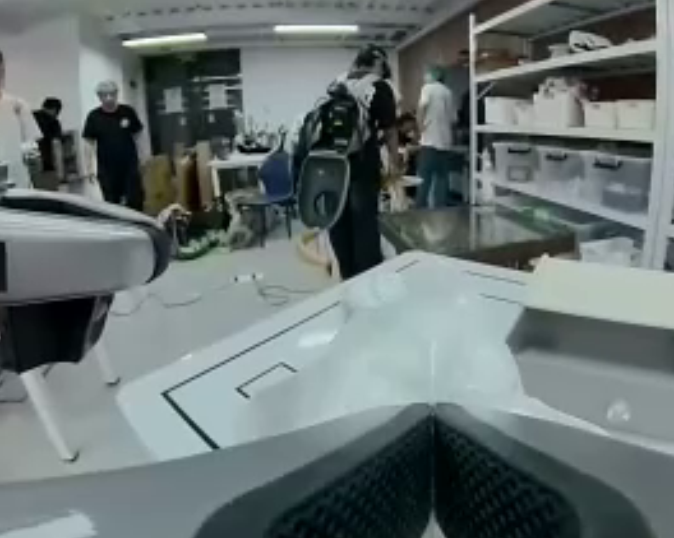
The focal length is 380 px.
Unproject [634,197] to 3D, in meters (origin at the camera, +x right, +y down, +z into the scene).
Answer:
(1.453, -0.321, 1.513)

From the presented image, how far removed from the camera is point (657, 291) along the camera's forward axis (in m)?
0.357

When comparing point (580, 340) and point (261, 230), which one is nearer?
point (580, 340)

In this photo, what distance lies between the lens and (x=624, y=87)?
193.0cm

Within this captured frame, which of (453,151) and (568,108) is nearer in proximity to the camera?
(568,108)

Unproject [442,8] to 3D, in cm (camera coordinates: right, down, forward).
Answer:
(131.1, -355.8, 439.3)

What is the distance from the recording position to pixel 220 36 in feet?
16.876

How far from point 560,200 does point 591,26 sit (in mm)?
1495

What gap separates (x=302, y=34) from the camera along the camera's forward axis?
5.178 metres

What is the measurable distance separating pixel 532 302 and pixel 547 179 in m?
2.233

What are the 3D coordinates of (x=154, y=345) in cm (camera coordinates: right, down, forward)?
(-103.1, 43.9, 219.2)

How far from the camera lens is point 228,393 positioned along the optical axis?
44.4 centimetres

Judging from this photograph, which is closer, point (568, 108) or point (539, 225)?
point (539, 225)

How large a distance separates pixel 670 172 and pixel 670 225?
0.840 ft

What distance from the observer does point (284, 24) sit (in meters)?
4.876

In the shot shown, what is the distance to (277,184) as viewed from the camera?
4.064 metres

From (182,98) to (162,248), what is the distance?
20.966ft

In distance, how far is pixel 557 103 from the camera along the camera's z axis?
197.8 cm

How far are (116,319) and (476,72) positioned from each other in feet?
10.848

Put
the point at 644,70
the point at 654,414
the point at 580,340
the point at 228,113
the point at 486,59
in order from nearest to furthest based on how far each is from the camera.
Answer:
1. the point at 654,414
2. the point at 580,340
3. the point at 644,70
4. the point at 486,59
5. the point at 228,113

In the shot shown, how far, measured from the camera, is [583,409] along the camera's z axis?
31.6 centimetres

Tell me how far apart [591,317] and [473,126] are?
3101mm

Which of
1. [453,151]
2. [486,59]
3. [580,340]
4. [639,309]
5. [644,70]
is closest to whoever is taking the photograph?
[639,309]
